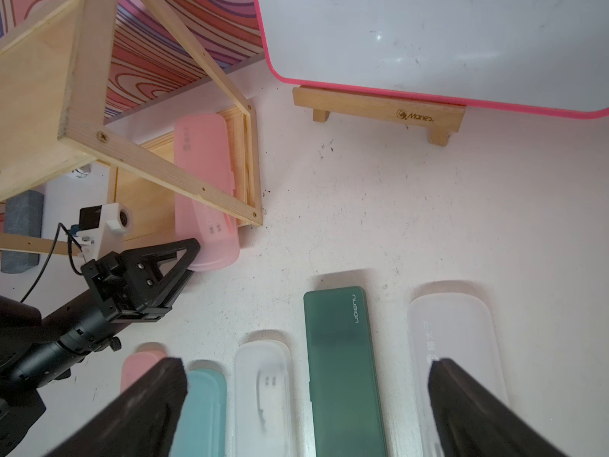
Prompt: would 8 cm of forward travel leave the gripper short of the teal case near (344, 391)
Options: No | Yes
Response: Yes

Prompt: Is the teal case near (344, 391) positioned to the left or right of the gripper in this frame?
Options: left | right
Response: right

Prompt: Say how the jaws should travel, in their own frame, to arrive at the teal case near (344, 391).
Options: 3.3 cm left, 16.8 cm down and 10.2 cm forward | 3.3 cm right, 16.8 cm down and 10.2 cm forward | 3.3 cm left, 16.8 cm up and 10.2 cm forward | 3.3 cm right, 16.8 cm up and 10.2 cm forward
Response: 3.3 cm right, 16.8 cm down and 10.2 cm forward

